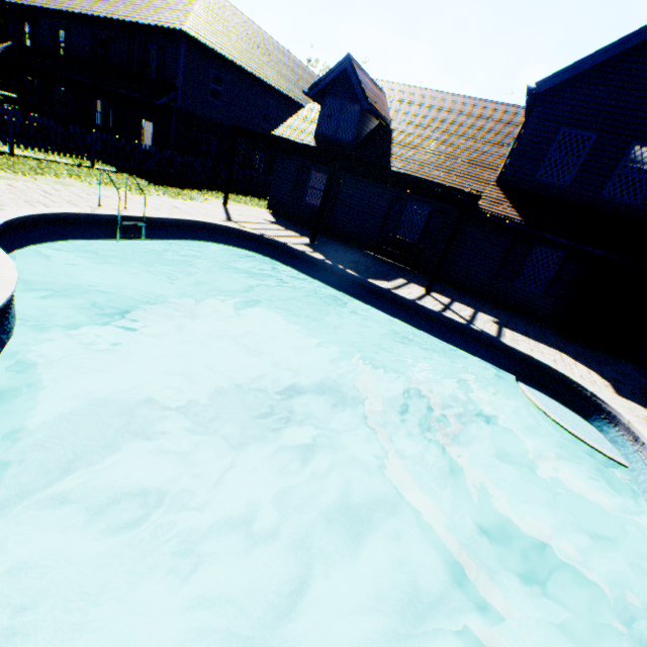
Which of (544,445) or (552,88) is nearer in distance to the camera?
(544,445)

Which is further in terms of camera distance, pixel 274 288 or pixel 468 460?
pixel 274 288

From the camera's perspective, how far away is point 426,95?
16.4m

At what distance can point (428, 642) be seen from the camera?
14.0 ft

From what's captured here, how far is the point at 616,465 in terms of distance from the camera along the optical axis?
20.0ft

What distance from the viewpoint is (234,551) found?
4539 millimetres

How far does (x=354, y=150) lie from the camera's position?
564 inches

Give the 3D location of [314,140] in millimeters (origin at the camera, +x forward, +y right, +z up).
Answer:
(15055, -400, 8539)

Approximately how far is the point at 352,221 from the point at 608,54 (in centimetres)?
943

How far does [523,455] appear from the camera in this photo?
651 cm

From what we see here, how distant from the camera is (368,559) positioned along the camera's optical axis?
4.99 metres

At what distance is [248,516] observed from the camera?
504cm

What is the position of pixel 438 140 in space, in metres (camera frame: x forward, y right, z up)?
(14.15, 5.02, 8.02)

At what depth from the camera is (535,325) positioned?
37.5ft

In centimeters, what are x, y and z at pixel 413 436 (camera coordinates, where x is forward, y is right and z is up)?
(741, 207, -258)

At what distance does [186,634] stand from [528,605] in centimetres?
481

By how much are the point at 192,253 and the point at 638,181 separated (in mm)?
18991

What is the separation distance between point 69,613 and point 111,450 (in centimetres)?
222

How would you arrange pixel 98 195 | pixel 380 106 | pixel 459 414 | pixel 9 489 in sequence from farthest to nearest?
pixel 380 106, pixel 98 195, pixel 459 414, pixel 9 489

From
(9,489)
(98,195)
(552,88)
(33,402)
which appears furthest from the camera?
(552,88)

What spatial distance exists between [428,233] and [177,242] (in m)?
9.55

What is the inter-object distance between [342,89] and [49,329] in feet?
46.4

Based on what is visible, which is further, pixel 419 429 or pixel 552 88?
pixel 552 88
